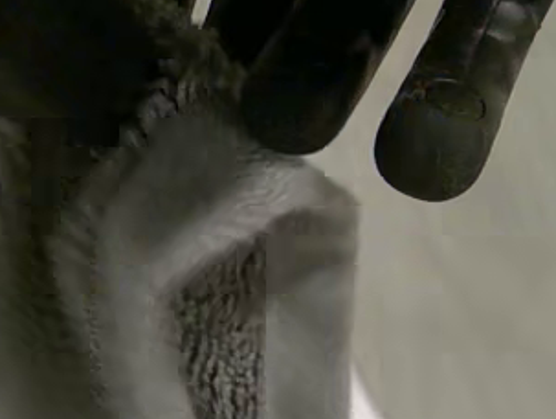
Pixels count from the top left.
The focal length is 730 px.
Question: I want to know how far the point at (553, 192) is from the camera. I need it in millimeters. Number only.
Answer: 551

Question: Say the depth of the point at (455, 414). I need it in millimeters. Number only.
Answer: 605

Question: What depth does the camera see the point at (461, 344) at, in millimeters? Number only.
Answer: 593

Question: i need the depth for the point at (366, 237)
I need it in millimeters. Number only.
Answer: 600

Question: Range to the point at (555, 177), in millimeters? Number only.
Answer: 548

